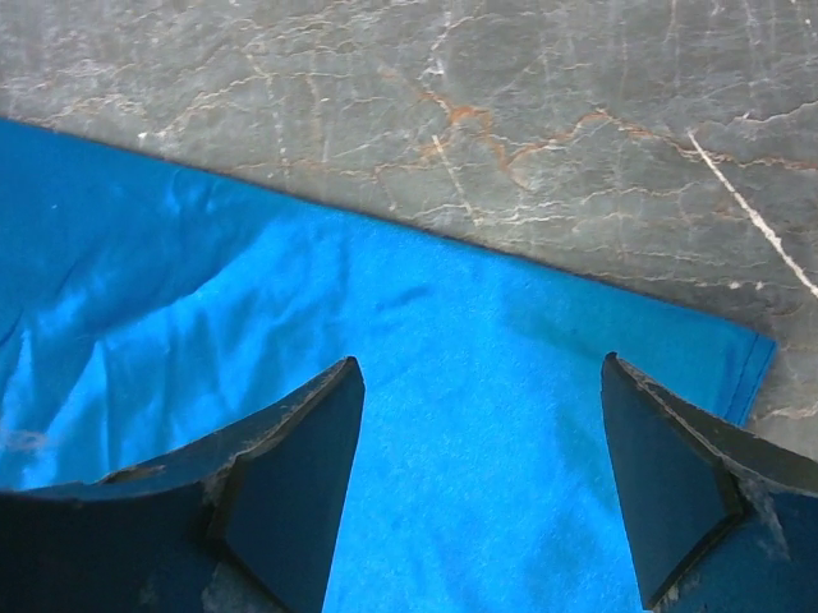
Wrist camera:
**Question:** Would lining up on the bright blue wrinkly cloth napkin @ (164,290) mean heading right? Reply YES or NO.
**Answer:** NO

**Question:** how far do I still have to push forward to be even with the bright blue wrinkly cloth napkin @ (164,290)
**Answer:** Around 0.094 m to go.

